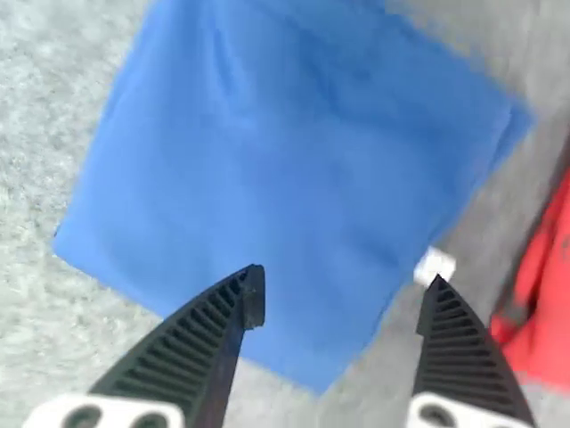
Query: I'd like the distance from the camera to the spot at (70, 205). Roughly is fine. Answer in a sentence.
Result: The spot at (70, 205) appears at a camera distance of 0.20 m.
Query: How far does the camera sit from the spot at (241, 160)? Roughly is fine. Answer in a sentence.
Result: The depth of the spot at (241, 160) is 0.19 m.
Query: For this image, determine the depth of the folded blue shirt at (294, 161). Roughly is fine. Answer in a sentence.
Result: Relative to the camera, the folded blue shirt at (294, 161) sits at a depth of 0.19 m.
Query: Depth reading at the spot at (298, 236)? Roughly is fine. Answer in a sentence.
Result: The camera sees the spot at (298, 236) at a depth of 0.20 m.
